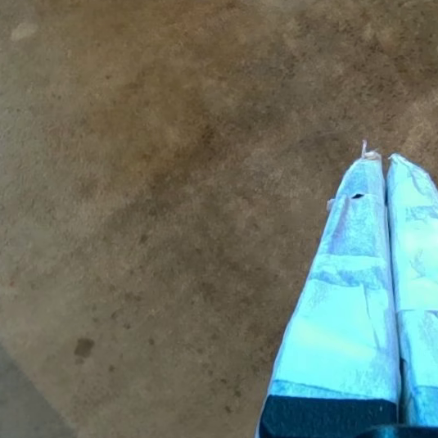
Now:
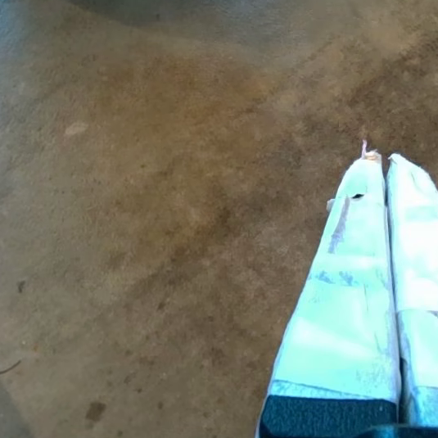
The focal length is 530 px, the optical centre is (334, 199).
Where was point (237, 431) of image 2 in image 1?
[233, 367]
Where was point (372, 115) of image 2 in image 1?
[380, 9]
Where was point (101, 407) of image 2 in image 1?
[90, 343]
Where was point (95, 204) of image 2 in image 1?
[57, 123]
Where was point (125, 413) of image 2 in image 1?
[115, 350]
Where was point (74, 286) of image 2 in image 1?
[45, 217]
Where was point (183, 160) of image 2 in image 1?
[155, 69]
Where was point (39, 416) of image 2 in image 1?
[25, 352]
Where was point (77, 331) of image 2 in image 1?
[54, 265]
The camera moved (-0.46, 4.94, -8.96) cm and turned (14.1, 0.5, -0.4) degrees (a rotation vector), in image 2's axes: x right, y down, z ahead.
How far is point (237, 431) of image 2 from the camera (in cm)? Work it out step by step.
Match in image 1: (233, 367)
Lens distortion: small
With the camera's turn undone = (233, 367) rotated by (-14.1, -0.5, 0.4) degrees = (214, 526)
Parallax in y = 526 - 431 = 95 px
Pixels from centre = 526 - 199 = 327 px
Depth = (focal length * move down - pixels from centre * move ahead) / parallax = (530 * 4.94 - 327 * (-8.96)) / 95 = (2618.2 - (-2929.92)) / 95 = 5548.12 / 95 = 58.4 cm
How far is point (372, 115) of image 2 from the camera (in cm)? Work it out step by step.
Match in image 1: (380, 9)
Lens distortion: small
With the camera's turn undone = (380, 9) rotated by (-14.1, -0.5, 0.4) degrees = (374, 147)
Parallax in y = 147 - 115 = 32 px
Pixels from centre = 147 - 199 = -52 px
Depth = (focal length * move down - pixels from centre * move ahead) / parallax = (530 * 4.94 - (-52) * (-8.96)) / 32 = (2618.2 - 465.92) / 32 = 2152.28 / 32 = 67.3 cm
